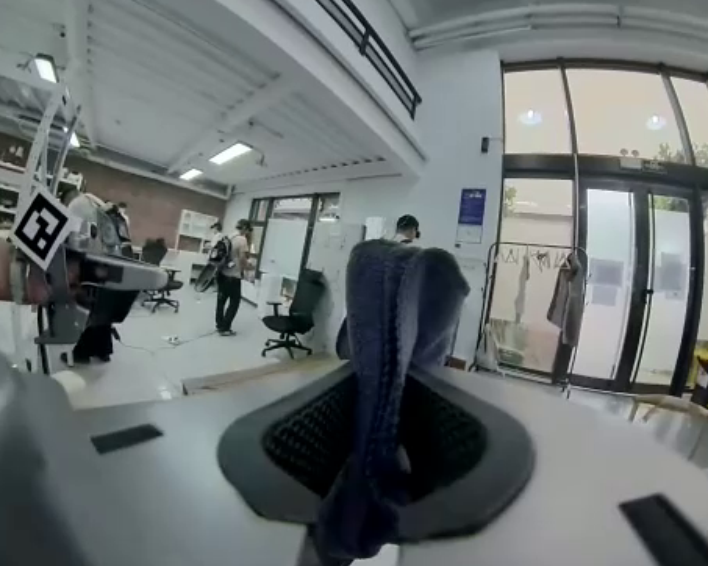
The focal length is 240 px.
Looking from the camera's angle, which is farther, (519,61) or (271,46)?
(519,61)

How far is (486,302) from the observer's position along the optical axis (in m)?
2.409

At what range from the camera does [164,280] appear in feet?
11.015

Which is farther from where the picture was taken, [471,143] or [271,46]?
[471,143]

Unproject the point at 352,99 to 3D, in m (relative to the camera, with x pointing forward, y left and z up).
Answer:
(1.625, 0.048, 1.513)

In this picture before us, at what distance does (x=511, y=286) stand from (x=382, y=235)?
1.616 m

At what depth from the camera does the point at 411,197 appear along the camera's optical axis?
2.854 m

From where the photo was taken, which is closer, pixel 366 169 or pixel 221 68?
pixel 221 68

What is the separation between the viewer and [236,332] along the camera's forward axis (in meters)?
3.444

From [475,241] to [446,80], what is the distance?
246.8 centimetres

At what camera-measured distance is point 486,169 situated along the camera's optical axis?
7.501 ft

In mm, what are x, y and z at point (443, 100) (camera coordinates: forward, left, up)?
(2565, -1203, 2520)

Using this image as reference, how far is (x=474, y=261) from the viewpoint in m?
2.389

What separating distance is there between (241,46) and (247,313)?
4178 mm

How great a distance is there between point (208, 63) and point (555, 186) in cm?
383.1

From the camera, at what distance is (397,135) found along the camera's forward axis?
7.290 ft

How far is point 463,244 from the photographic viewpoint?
8.078ft

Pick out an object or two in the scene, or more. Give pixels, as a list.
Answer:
- dark cloth [389, 325]
